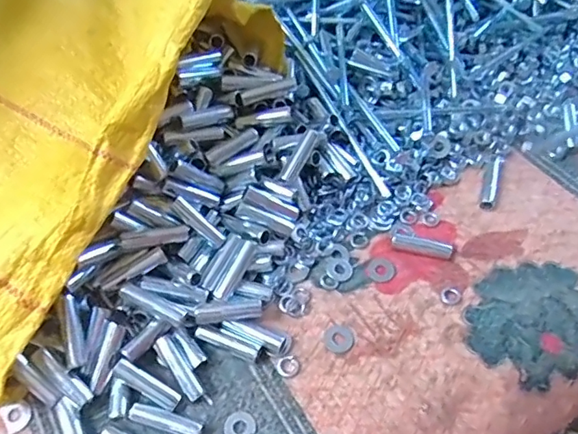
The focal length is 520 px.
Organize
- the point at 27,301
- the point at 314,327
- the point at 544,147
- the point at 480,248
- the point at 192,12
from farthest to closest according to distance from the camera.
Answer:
the point at 544,147 → the point at 480,248 → the point at 314,327 → the point at 192,12 → the point at 27,301

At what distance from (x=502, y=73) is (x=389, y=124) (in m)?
0.119

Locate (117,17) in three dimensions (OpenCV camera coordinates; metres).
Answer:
(-0.127, -0.149, 0.385)

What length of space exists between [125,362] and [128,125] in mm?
140

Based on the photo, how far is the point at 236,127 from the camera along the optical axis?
38.9 cm

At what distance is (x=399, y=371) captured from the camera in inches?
12.71

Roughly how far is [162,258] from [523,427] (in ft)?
0.830

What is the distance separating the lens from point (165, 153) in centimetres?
36.7

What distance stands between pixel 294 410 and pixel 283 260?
10.2cm

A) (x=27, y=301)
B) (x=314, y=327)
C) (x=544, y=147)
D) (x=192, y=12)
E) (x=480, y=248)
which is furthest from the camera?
(x=544, y=147)

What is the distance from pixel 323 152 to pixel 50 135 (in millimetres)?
191

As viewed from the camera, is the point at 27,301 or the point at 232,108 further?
the point at 232,108

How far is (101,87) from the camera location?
0.350 m

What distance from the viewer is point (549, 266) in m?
0.363

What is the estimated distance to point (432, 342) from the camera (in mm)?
334

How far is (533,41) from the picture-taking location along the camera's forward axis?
1.499ft

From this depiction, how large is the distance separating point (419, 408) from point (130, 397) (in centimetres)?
17.2

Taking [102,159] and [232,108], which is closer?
[102,159]

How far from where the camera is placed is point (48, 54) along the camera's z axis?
0.355m

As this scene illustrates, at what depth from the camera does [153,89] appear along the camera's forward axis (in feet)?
0.988

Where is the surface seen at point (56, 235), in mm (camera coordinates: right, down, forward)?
(-129, 10, 287)

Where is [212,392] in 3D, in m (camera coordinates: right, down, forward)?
(-0.047, 0.108, 0.318)

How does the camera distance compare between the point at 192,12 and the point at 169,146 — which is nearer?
the point at 192,12
